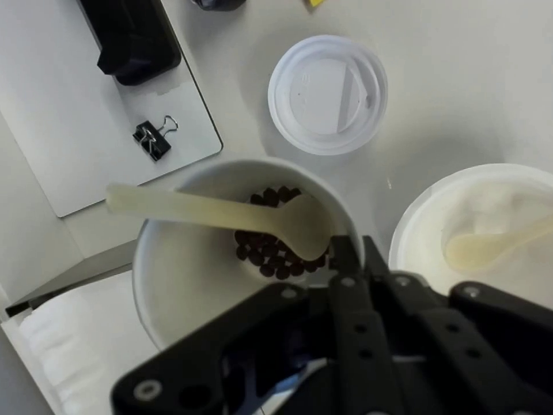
how far away is the surface at (x=36, y=132) from the camera in this shot
(Unit: mm)
It's 426 mm away.
Can you tell how far the surface at (x=282, y=141) is from the camera in mm?
387 mm, roughly.
What is the depth value of the surface at (x=236, y=153) in mm?
The depth is 398 mm.
From where the camera is, is the surface at (x=413, y=22) the more distant one compared to the surface at (x=50, y=264)?
no
Find the real distance, not the image one, between the surface at (x=143, y=91) and the surface at (x=50, y=264). (Unit: mm)
I get 190 mm.
In the actual world, the surface at (x=282, y=141) is how far from the surface at (x=48, y=195) in mm?
Estimated: 254 mm.
I'm wondering how far the surface at (x=236, y=153) is from the surface at (x=413, y=22). (Unit: mm)
I'd say 187 mm.
